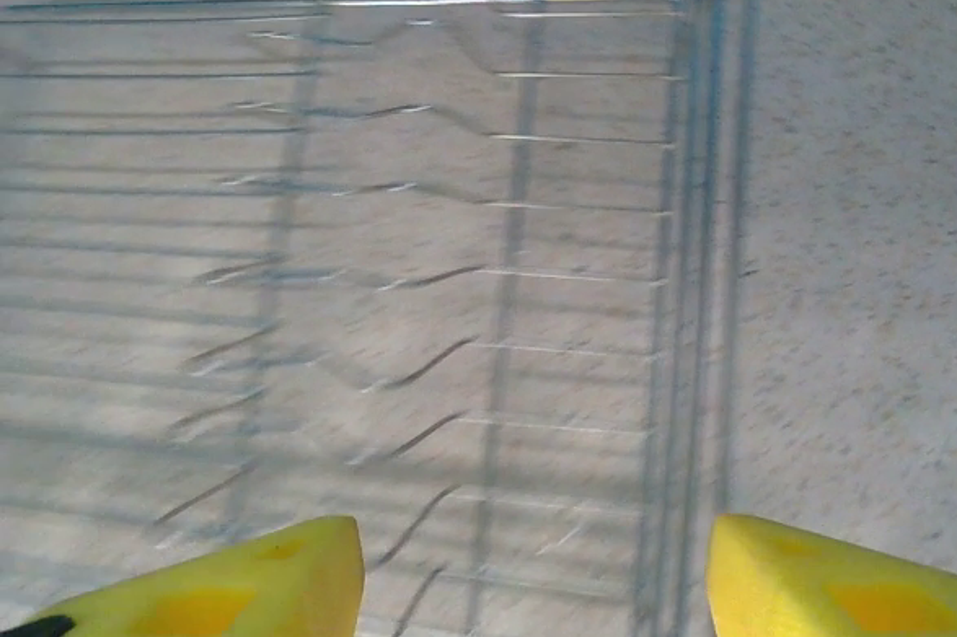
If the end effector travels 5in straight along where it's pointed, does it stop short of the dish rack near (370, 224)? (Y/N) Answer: Y
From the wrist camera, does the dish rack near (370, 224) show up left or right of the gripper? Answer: left
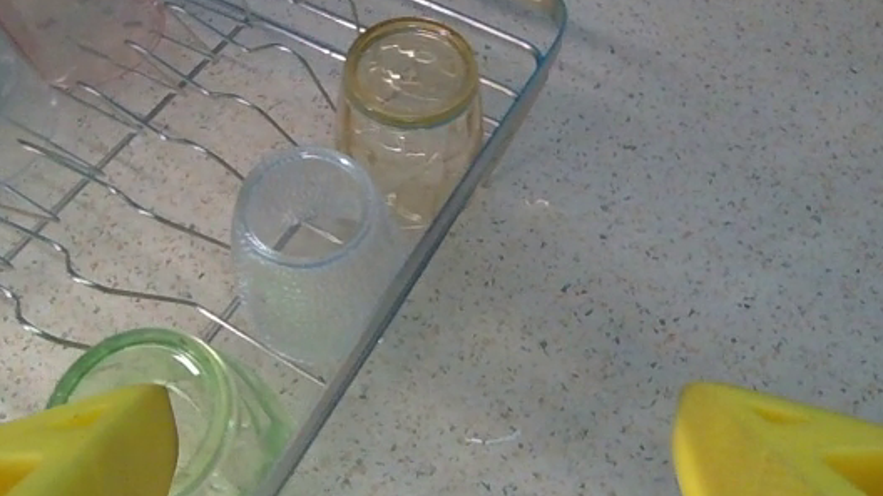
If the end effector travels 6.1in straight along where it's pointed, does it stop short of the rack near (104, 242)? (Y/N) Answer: Y
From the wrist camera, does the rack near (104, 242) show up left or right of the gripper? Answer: left
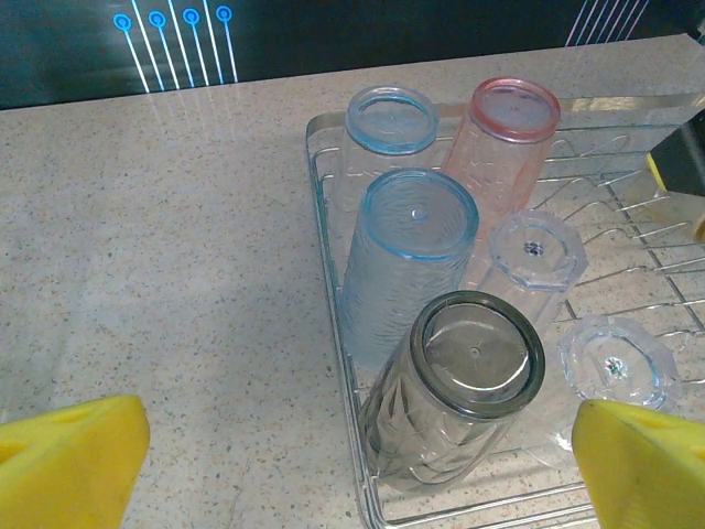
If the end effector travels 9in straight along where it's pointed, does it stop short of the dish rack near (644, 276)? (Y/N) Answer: Y
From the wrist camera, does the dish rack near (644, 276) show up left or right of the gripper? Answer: right
